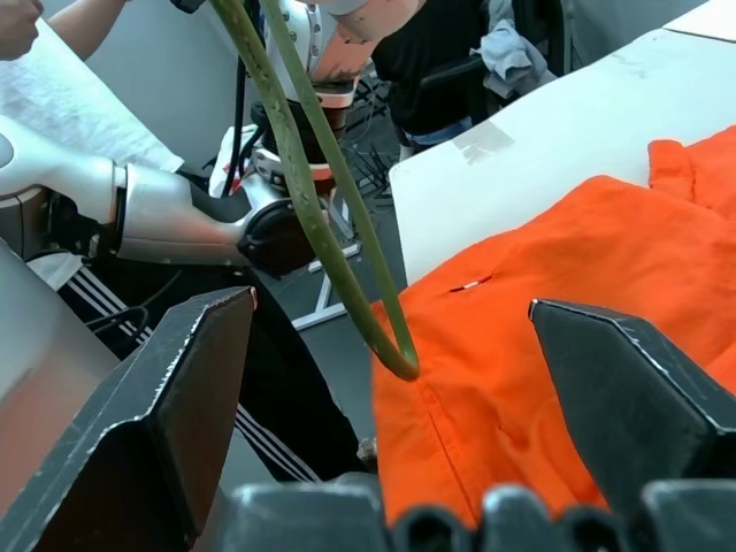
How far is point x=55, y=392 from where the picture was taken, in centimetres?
Close to 21.0 centimetres.

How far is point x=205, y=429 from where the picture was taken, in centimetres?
Close to 7.0 centimetres.

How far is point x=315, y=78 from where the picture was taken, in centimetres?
Close to 29.2 centimetres.

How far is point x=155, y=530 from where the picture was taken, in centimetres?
Close to 6.2 centimetres.

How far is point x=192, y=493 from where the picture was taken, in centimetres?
Close to 6.5 centimetres.

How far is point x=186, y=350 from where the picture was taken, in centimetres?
Close to 6.8 centimetres.

